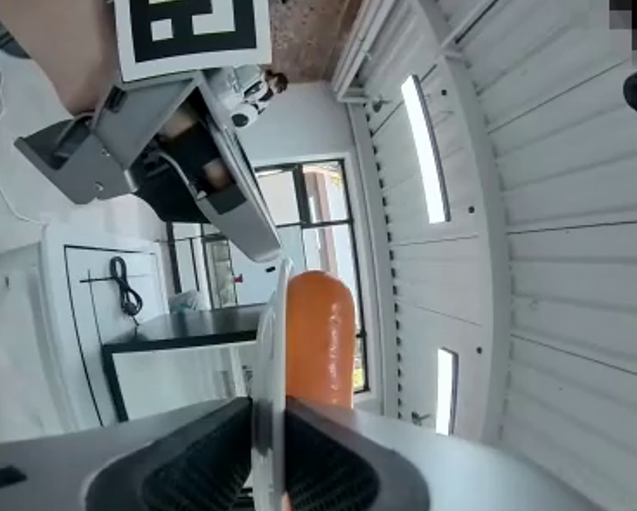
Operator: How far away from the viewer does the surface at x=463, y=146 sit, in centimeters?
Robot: About 201.2 cm
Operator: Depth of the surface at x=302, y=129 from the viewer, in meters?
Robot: About 3.514 m
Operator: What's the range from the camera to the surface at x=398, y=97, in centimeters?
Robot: About 271.0 cm
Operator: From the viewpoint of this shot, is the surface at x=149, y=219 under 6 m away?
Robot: Yes
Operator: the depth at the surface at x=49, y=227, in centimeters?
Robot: About 33.7 cm
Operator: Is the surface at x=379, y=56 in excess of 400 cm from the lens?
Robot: No
